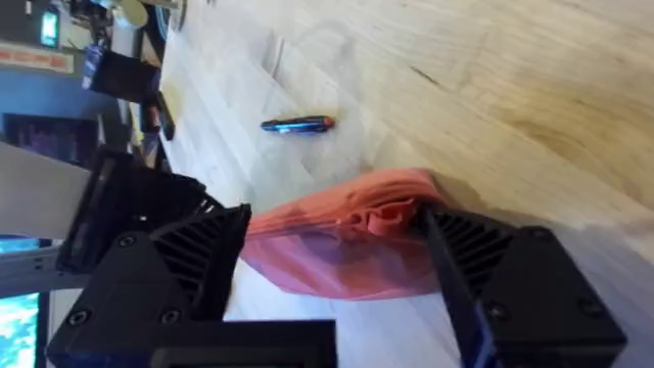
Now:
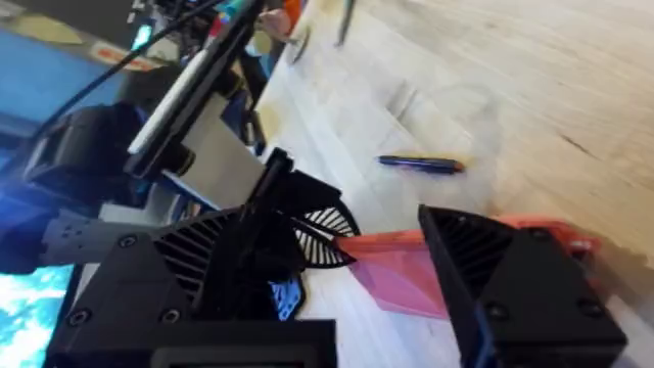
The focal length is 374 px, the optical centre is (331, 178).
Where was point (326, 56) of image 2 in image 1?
[204, 15]
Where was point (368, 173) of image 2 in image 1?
[258, 142]
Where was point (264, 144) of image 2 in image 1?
[173, 127]
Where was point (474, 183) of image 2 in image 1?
[346, 138]
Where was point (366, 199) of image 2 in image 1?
[261, 172]
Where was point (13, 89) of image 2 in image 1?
out of view
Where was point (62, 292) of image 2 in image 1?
[36, 314]
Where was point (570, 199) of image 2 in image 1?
[429, 143]
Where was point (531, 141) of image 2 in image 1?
[388, 80]
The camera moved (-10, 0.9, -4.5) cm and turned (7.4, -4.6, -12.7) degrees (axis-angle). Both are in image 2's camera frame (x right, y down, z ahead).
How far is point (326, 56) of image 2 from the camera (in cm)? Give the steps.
Match in image 1: (204, 15)
Lens distortion: small
Without the rotation = (204, 15) rotated by (-7.4, 4.6, 12.7) degrees = (273, 53)
Shift in x = 273 - 326 = -53 px
Pixels from centre = 273 - 331 = -58 px
Depth = (focal length * move right - pixels from centre * move ahead) / shift = (374 * (-10) - (-58) * (-4.5)) / (-53) = (-3740 - 261) / (-53) = -4001 / (-53) = 75.5 cm
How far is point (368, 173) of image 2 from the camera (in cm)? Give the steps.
Match in image 1: (258, 142)
Lens distortion: small
Without the rotation = (258, 142) rotated by (-7.4, 4.6, 12.7) degrees = (293, 179)
Shift in x = 293 - 368 = -75 px
Pixels from centre = 293 - 331 = -38 px
Depth = (focal length * move right - pixels from centre * move ahead) / shift = (374 * (-10) - (-38) * (-4.5)) / (-75) = (-3740 - 171) / (-75) = -3911 / (-75) = 52.1 cm
